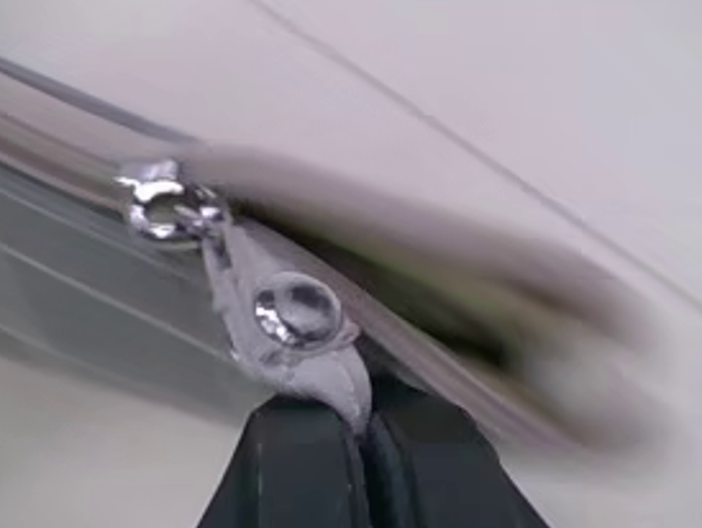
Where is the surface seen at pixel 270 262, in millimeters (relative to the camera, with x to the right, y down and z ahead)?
(-7, 0, 92)

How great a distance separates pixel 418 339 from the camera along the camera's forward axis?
9.7 cm

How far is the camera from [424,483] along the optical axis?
0.242 ft

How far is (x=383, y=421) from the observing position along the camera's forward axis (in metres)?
0.08

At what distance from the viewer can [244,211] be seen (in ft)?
0.32

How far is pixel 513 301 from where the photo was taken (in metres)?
0.10

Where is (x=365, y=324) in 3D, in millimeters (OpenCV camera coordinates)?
(1, 6, 94)

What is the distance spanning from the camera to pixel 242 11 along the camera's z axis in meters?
0.33

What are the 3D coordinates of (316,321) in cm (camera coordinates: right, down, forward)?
(-0.3, 0.5, 8.9)

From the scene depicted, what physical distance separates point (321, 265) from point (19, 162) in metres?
0.03

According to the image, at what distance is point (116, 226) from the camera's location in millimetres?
104

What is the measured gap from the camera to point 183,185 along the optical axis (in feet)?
0.31

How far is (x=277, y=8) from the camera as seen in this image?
13.12 inches
